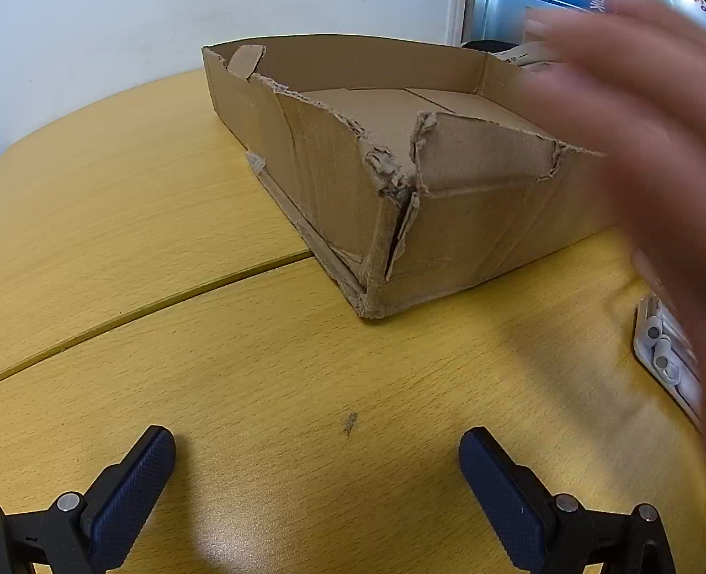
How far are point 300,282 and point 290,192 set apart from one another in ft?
0.18

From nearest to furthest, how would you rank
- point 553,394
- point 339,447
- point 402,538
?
point 402,538 < point 339,447 < point 553,394

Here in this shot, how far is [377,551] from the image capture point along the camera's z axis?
0.09m

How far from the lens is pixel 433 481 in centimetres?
10.5

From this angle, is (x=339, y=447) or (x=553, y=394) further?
(x=553, y=394)

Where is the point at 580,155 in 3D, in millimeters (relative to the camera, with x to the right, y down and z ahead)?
(104, -63, 121)

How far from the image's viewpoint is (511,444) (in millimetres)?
116

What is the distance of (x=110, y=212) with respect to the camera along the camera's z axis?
20.4 cm

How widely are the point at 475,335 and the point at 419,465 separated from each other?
0.07 meters

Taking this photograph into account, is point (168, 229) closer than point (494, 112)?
Yes

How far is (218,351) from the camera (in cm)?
13.4

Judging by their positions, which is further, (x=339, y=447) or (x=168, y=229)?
(x=168, y=229)

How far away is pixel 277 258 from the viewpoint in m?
0.17

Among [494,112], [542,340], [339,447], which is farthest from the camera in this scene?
[494,112]

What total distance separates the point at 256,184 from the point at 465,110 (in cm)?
32.6

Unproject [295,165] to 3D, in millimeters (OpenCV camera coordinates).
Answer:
(-27, -61, 159)

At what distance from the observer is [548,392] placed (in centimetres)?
13.3

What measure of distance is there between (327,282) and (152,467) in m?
0.11

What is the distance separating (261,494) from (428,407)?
7.1 cm

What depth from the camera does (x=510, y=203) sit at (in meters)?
0.12

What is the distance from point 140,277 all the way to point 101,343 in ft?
0.15

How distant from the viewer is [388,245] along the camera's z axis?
110mm

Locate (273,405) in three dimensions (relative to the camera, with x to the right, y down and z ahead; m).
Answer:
(-0.030, 0.045, 0.120)
